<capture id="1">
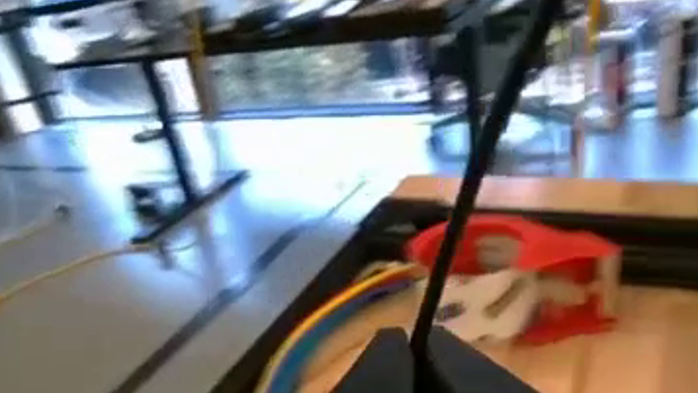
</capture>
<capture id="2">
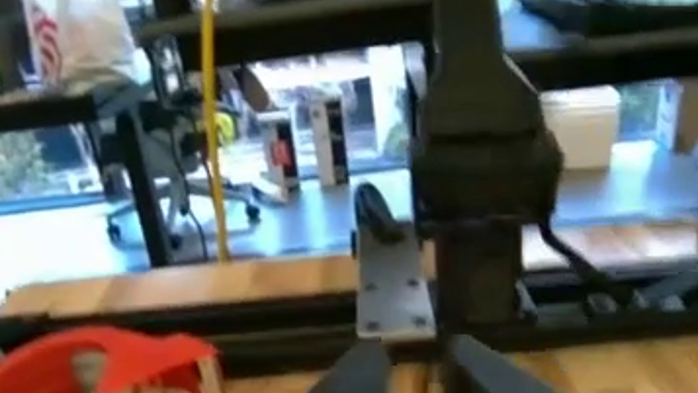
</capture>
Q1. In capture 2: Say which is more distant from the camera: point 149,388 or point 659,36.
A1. point 659,36

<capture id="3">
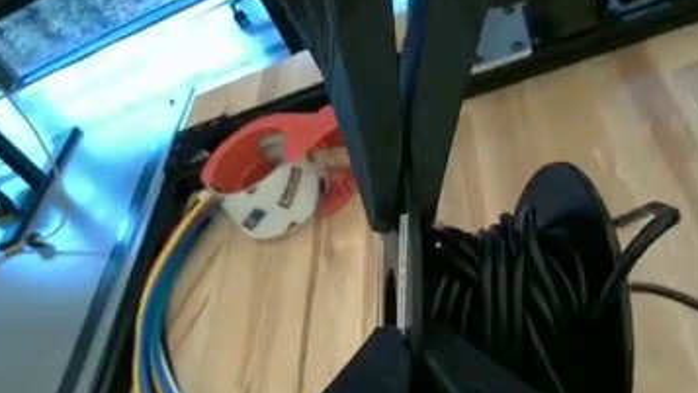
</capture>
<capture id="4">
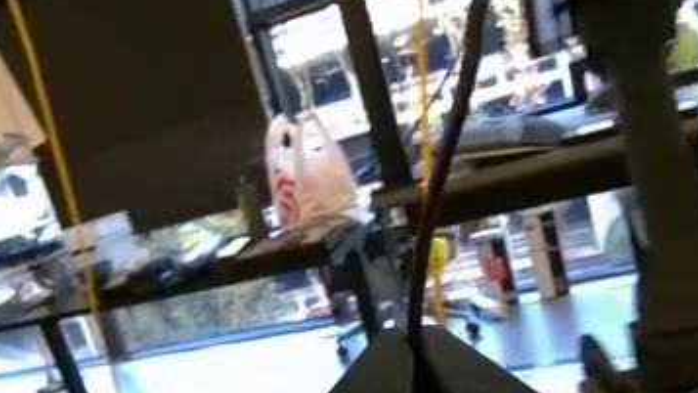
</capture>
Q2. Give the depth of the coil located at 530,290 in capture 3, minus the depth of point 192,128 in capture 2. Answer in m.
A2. -2.51

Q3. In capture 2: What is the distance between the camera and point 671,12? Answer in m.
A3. 0.75

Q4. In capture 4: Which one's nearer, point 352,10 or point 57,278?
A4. point 352,10

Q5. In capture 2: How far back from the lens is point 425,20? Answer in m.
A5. 0.77

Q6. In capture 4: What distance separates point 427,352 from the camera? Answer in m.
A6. 0.09

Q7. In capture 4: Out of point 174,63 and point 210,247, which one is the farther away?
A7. point 174,63

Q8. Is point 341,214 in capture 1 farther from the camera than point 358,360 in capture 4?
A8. yes

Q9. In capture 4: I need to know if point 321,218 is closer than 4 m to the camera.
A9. yes

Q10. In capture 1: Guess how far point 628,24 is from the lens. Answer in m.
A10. 2.90

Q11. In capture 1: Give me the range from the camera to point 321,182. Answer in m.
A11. 2.96

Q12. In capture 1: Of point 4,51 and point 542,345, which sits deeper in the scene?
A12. point 4,51

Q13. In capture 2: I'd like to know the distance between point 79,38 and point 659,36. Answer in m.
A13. 1.49

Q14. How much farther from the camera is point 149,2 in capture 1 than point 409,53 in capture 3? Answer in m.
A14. 2.38

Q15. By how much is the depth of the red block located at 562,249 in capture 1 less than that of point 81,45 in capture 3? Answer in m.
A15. 3.01

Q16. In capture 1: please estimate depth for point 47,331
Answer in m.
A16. 2.10

